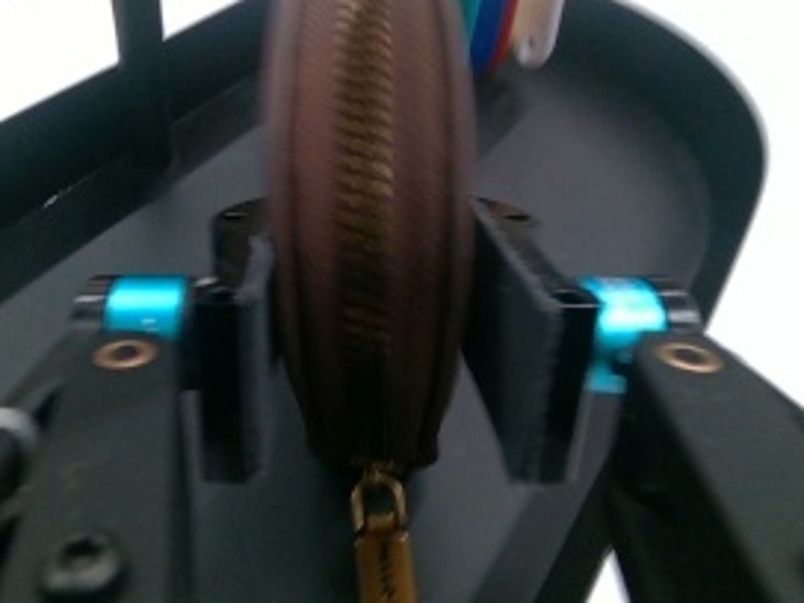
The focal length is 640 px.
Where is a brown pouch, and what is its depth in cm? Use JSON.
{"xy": [368, 113], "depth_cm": 8.6}
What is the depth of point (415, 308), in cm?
9.1
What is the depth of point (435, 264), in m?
0.090
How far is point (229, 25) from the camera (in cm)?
19.9
